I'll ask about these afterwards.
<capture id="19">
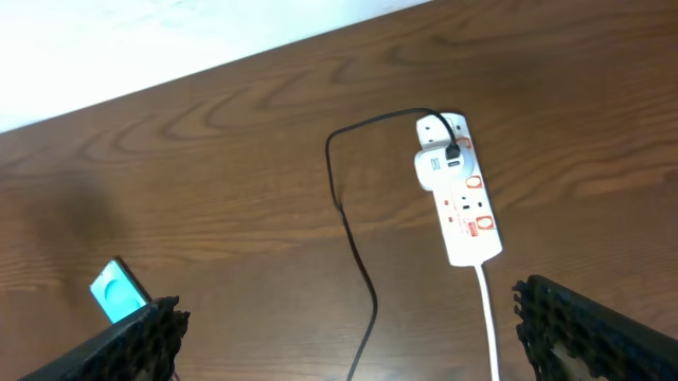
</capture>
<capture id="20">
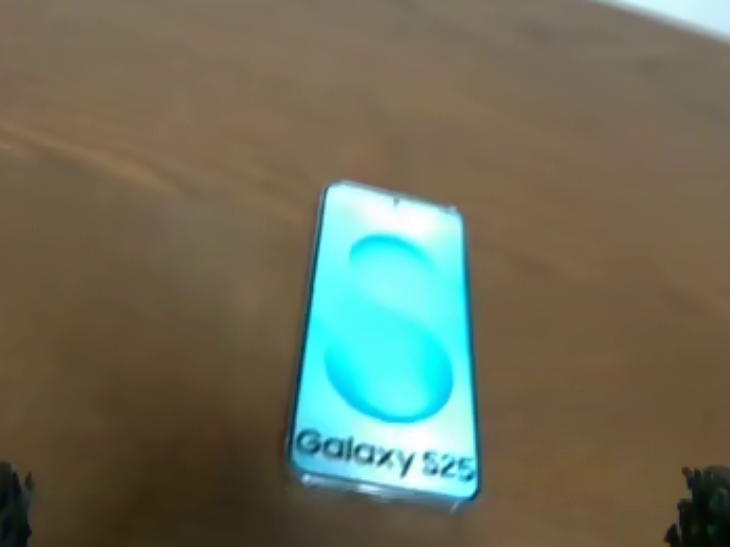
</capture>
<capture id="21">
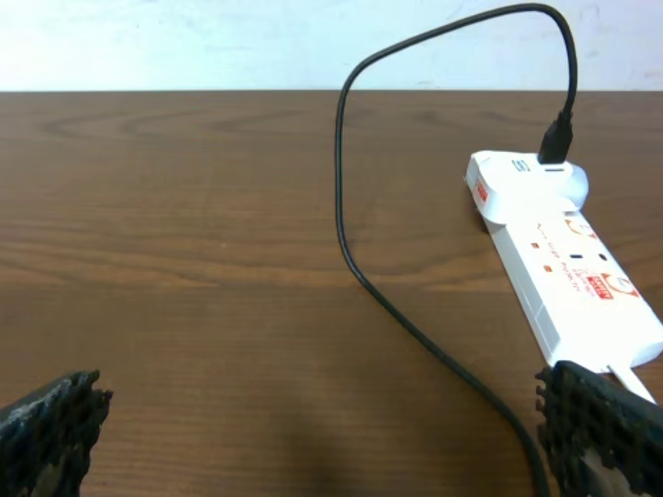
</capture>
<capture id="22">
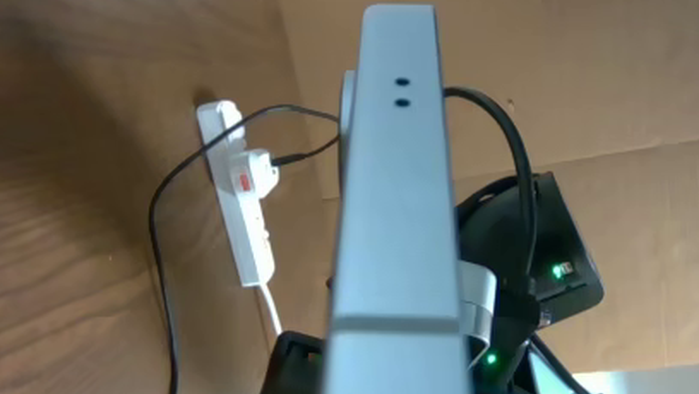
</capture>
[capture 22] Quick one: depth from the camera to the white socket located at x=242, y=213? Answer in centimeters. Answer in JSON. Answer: {"answer_cm": 60.9}
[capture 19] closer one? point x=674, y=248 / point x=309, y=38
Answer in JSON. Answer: {"answer": "point x=674, y=248"}
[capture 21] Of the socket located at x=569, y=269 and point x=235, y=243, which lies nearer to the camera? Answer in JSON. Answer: {"answer": "socket located at x=569, y=269"}
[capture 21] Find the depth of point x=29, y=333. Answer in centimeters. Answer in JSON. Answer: {"answer_cm": 26.7}
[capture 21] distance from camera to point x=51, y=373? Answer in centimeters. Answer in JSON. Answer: {"answer_cm": 24.5}
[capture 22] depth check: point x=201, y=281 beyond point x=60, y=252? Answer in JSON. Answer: {"answer": true}
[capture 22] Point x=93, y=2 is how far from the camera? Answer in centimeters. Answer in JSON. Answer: {"answer_cm": 45.2}
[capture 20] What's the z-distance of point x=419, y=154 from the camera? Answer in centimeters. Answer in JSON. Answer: {"answer_cm": 36.6}
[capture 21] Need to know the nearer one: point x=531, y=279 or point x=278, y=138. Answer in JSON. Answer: {"answer": "point x=531, y=279"}
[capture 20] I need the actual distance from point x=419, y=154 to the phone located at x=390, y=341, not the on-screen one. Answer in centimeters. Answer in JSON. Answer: {"answer_cm": 13.5}
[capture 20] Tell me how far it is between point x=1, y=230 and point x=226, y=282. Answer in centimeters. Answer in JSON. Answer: {"answer_cm": 8.8}
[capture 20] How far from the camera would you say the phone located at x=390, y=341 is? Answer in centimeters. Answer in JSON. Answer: {"answer_cm": 26.8}
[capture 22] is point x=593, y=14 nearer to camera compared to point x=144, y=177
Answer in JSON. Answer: {"answer": false}
